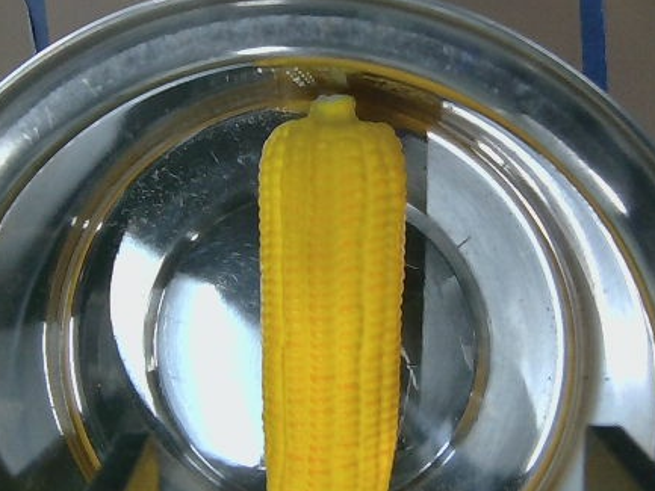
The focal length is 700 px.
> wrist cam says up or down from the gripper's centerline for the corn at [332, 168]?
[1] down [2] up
[2] up
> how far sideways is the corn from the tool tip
0.3 in to the left
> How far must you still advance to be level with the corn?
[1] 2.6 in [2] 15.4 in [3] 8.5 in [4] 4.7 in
[1] 2.6 in
